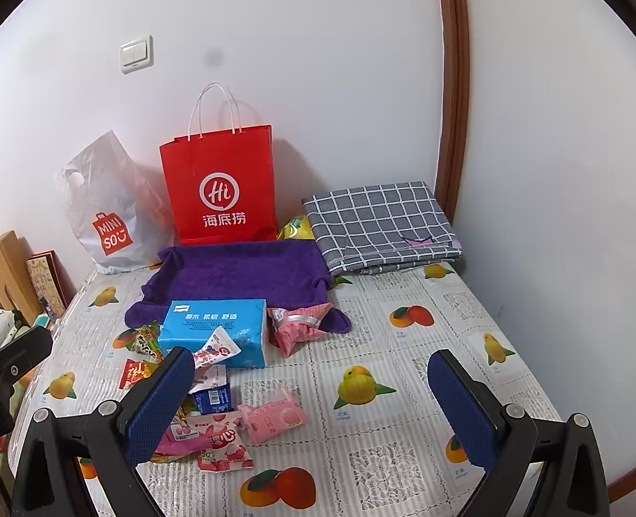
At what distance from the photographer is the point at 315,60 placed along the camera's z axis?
524 mm

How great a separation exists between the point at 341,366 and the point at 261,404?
12.4 centimetres

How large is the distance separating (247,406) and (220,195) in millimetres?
411

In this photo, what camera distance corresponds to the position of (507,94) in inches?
16.78

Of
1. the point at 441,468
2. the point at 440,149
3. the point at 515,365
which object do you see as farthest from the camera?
the point at 440,149

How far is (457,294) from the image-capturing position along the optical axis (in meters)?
0.50

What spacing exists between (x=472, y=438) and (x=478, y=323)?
43.7 cm

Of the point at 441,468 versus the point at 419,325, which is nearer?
the point at 441,468

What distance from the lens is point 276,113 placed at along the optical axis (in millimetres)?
576

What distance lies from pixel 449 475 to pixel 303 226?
549 mm

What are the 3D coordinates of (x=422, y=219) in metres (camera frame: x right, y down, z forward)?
(0.260, -0.100, 0.654)

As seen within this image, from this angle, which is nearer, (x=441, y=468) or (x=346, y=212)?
(x=441, y=468)

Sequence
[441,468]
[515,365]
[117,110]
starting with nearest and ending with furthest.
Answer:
1. [441,468]
2. [515,365]
3. [117,110]

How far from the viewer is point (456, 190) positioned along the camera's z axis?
695mm

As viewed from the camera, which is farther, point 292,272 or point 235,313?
point 292,272

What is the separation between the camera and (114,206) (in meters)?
0.45

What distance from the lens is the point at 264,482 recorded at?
226mm

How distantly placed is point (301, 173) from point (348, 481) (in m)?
0.64

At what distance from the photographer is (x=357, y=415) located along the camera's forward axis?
302mm

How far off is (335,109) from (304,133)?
97mm

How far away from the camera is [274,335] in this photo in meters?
0.42

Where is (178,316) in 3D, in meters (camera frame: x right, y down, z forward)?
(-0.205, 0.083, 0.364)

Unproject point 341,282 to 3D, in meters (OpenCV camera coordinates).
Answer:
(0.046, 0.045, 0.533)
